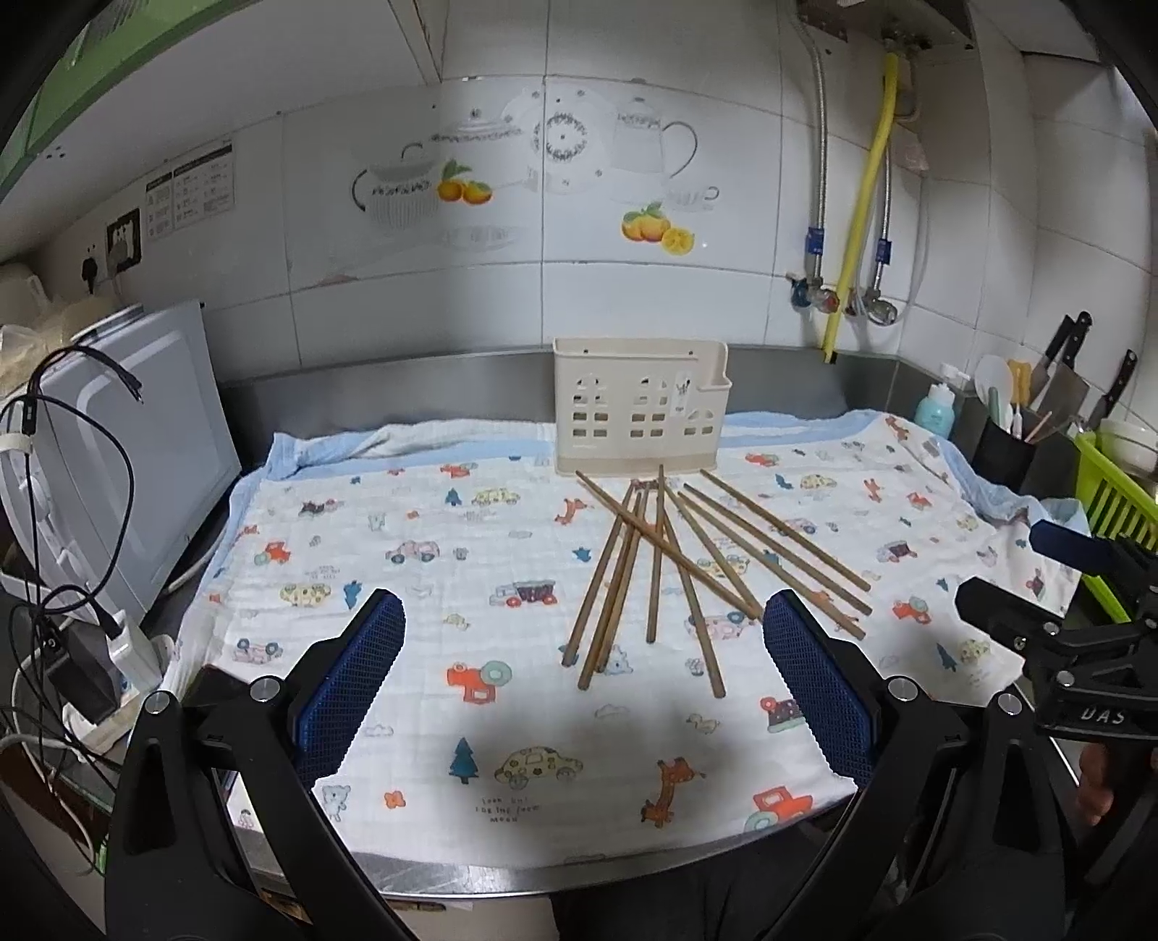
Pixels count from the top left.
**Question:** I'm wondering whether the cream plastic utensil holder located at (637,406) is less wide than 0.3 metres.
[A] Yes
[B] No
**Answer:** A

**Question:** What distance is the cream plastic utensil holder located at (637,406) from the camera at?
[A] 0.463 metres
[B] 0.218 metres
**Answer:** A

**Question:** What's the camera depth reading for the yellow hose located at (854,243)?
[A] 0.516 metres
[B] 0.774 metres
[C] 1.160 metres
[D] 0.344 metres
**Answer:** A

